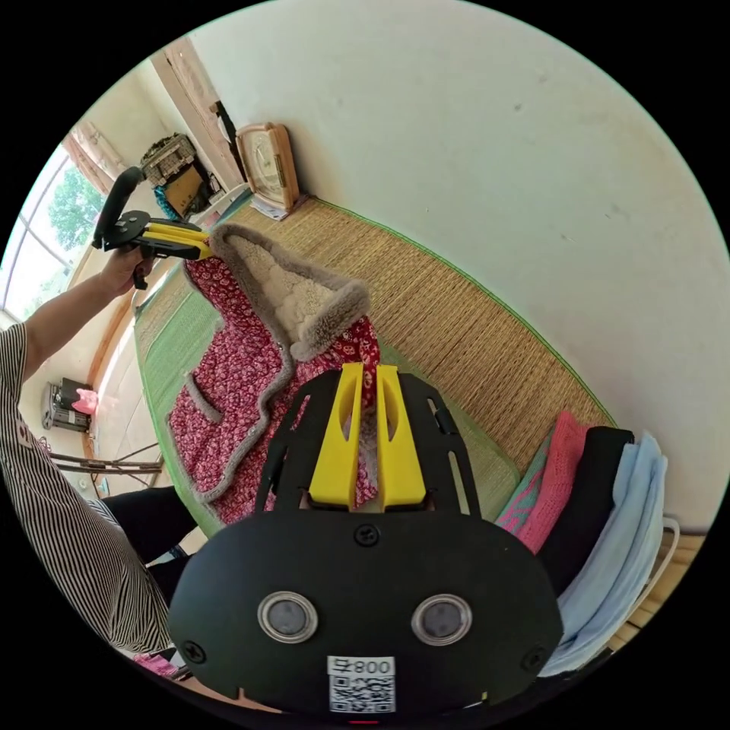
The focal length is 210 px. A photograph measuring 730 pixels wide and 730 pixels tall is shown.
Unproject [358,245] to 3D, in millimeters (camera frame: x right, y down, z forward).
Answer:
(-23, -311, 477)

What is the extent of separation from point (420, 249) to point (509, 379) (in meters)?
0.349

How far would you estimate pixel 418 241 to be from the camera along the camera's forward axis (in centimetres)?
44.1

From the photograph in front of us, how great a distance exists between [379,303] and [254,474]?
1.330 feet

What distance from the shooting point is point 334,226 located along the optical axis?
509 millimetres

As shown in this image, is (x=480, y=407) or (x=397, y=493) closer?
(x=397, y=493)

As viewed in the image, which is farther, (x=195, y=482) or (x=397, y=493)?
(x=195, y=482)

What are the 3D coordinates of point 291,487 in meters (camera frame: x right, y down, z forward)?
(-0.025, 0.037, 0.061)

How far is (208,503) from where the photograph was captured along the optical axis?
32.4 centimetres

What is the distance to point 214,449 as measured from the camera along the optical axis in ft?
1.130

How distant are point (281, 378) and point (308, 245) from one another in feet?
1.254

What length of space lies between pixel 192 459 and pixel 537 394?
2.365ft

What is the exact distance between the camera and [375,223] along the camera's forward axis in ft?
1.605

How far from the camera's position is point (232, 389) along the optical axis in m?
0.375

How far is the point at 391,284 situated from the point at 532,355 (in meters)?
0.331

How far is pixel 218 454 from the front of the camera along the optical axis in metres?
0.343

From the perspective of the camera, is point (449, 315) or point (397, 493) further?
point (449, 315)

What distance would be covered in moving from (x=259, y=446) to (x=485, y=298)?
1.729ft

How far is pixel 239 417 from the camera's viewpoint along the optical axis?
354 millimetres

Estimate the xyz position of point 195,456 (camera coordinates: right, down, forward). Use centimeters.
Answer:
(-36.9, 18.1, 34.7)

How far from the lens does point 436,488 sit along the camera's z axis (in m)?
0.061
